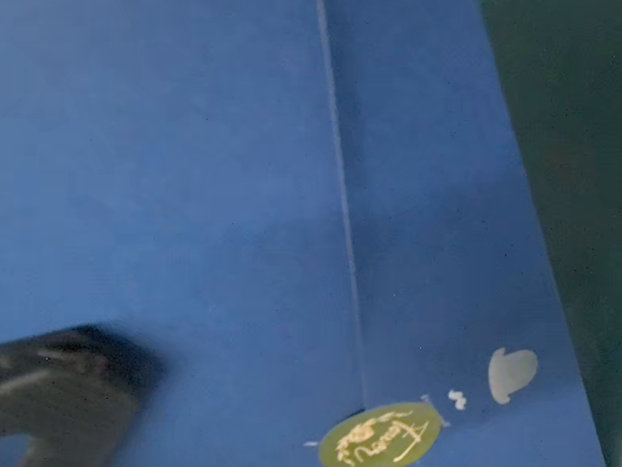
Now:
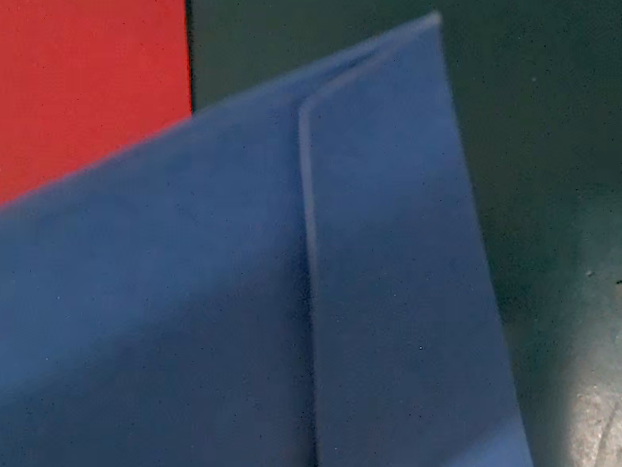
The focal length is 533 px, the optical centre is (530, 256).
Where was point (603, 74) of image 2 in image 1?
out of view
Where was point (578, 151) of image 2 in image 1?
out of view
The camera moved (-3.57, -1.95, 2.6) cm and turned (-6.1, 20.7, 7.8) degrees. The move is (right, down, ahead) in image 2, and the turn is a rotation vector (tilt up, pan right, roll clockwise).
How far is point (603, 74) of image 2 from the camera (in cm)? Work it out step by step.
Same point in image 1: out of view, so can't triangulate
Depth ≈ 19.4 cm
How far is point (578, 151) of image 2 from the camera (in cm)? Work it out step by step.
Same point in image 1: out of view, so can't triangulate
Depth ≈ 19.8 cm
